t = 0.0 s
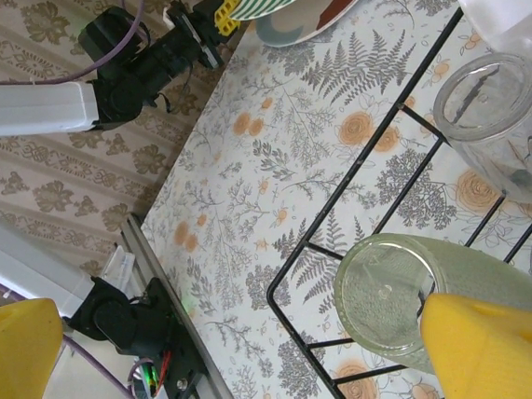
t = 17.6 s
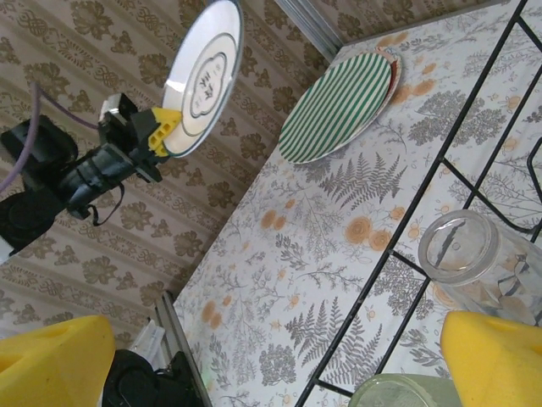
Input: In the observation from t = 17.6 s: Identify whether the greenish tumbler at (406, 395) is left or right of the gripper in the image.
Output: right
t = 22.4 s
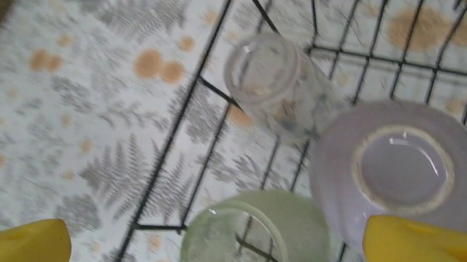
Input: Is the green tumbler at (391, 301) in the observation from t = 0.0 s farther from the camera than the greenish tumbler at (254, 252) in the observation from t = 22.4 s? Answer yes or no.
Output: No
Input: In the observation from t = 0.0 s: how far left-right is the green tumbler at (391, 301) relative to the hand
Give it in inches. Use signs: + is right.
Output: 2.9
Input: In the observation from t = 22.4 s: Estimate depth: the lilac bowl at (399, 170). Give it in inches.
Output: 7.0
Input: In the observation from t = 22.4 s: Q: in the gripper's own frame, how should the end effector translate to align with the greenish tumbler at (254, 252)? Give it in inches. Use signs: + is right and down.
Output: [1.5, 6.3]
